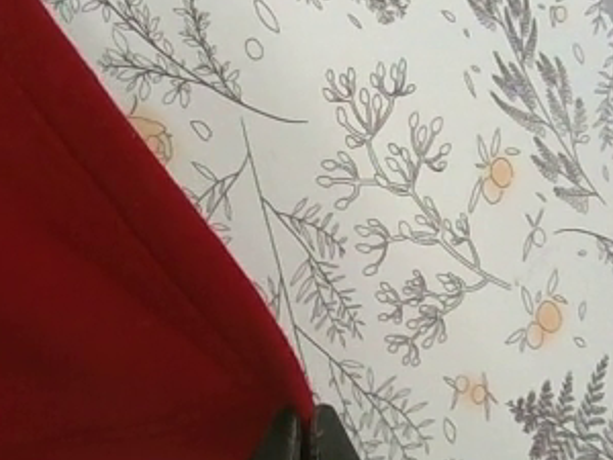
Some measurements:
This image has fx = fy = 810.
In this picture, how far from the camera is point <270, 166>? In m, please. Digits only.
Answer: 0.247
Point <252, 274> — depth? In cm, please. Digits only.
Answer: 24.2
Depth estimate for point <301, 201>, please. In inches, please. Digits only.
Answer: 9.9
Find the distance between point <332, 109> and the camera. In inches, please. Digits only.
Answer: 10.2
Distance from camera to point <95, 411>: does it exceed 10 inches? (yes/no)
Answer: no
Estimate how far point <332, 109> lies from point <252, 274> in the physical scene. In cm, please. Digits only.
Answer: 5.9
